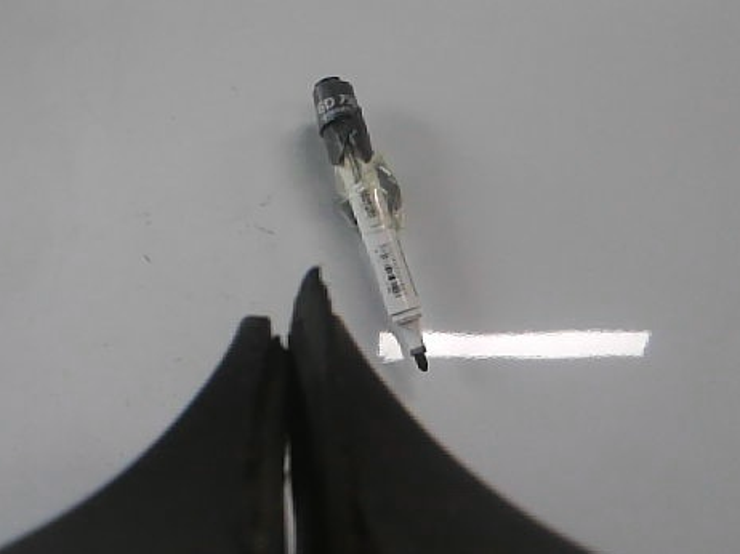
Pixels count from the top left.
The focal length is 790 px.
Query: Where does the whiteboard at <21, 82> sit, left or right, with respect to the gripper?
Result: left
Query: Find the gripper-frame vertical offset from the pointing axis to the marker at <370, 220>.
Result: down: 6.0 cm
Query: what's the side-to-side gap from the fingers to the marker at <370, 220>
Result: right: 3.7 cm
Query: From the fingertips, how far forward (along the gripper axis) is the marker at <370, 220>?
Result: 22.2 cm
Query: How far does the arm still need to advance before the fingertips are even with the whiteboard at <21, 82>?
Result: 30.1 cm
